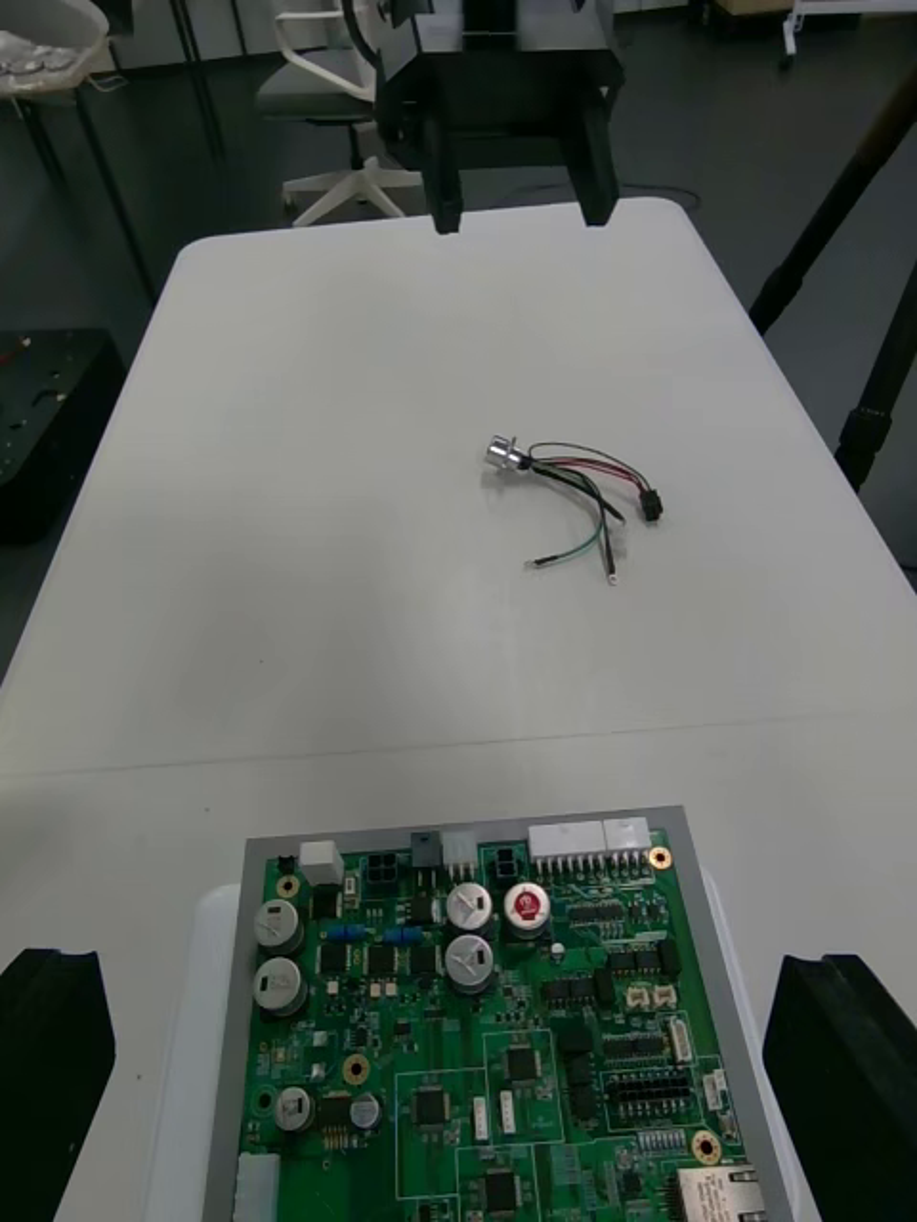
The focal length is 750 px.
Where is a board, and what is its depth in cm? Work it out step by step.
Position in the image: (593, 1062)
Endpoints: (251, 1026), (713, 1026)
Apparent size = 713 − 251 = 462 px
Real size ≈ 17.2 cm
Depth = focal length × real size / apparent size = 750 × 17.2 / 462 = 27.9 cm
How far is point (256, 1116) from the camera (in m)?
0.266
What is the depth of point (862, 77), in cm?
348.8
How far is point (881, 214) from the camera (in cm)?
268.6
